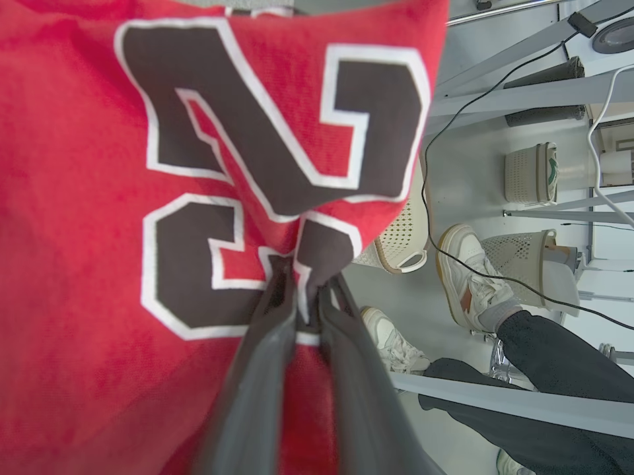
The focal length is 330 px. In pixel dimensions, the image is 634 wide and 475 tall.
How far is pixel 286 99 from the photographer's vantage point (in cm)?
8.8

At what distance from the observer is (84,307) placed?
0.323 feet

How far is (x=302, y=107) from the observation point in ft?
0.29

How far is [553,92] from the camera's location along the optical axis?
58.2 cm

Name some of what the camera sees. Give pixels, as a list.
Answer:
- garment [37, 263]

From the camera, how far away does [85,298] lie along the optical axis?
0.10 metres
